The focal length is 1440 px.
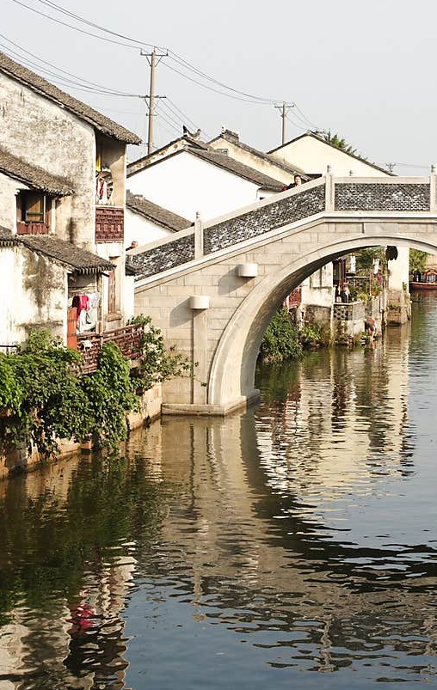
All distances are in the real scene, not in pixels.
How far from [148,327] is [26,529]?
15434 millimetres

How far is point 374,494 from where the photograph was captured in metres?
29.7

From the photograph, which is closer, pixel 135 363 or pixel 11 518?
pixel 11 518

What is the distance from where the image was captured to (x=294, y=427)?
3985 cm

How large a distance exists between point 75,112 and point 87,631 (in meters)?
18.3

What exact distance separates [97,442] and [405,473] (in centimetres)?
757

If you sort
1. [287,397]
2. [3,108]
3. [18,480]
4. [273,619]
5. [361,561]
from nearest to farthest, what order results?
[273,619] → [361,561] → [18,480] → [3,108] → [287,397]

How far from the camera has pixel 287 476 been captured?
1271 inches

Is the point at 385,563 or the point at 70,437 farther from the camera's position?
the point at 70,437

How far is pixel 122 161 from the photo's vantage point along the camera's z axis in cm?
3885

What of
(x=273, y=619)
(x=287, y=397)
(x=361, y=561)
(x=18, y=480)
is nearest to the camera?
(x=273, y=619)

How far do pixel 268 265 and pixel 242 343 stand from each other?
10.0 feet

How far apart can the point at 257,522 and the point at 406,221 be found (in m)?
14.3

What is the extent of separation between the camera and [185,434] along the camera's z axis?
3803 centimetres

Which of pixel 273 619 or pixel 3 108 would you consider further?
pixel 3 108

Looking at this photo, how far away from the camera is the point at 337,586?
862 inches

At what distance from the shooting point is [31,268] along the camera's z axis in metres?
31.7

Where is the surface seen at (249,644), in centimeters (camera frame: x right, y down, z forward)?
(40, 388, 1864)

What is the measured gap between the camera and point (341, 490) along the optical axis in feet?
100

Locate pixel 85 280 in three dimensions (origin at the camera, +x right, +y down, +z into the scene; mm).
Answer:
(-3239, -1573, 35282)

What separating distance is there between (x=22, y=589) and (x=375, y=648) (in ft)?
19.4

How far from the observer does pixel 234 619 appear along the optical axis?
1992cm

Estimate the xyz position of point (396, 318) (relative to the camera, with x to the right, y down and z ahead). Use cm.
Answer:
(974, -146, 7881)
